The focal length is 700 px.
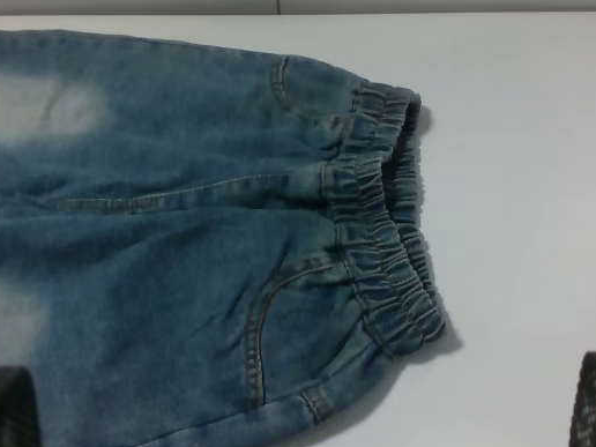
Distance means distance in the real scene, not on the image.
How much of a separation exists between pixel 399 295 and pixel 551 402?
0.335ft

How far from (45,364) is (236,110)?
9.59 inches

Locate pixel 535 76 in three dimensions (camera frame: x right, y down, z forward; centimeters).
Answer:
(19.4, -12.0, 58.5)

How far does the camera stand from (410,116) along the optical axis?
0.549 metres

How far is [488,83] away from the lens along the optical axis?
1.909 feet

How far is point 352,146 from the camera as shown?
51.7cm

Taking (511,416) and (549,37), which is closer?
(511,416)

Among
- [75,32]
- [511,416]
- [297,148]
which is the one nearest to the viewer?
[511,416]

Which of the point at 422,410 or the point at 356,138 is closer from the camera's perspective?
the point at 422,410

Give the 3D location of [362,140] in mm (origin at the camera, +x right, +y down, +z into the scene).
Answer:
(47, -61, 520)

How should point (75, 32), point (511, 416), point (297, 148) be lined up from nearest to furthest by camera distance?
point (511, 416) < point (297, 148) < point (75, 32)

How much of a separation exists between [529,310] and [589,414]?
340mm

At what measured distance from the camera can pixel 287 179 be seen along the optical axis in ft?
1.596

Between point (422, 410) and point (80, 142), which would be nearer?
point (422, 410)

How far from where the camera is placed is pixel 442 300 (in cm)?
44.2

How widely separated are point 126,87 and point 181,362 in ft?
0.908

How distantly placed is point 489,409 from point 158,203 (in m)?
0.256

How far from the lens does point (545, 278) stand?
449 millimetres

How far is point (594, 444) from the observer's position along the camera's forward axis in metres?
0.107

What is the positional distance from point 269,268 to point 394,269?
78 millimetres

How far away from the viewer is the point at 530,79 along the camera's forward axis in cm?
58.3

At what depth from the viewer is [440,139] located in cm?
54.0

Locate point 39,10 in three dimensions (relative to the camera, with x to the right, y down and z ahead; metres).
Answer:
(-0.261, -0.215, 0.715)
